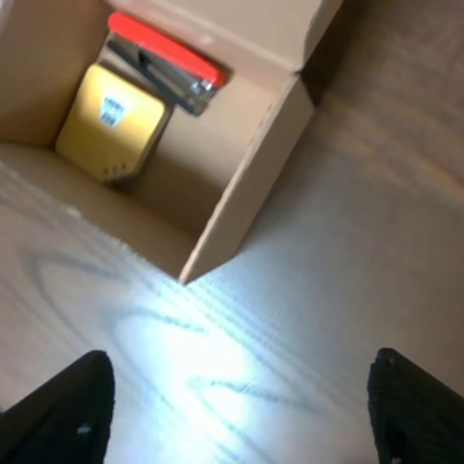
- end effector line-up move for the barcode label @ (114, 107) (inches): 4.0 to the left / 0.8 up
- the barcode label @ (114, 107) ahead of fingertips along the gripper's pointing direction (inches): 10.8
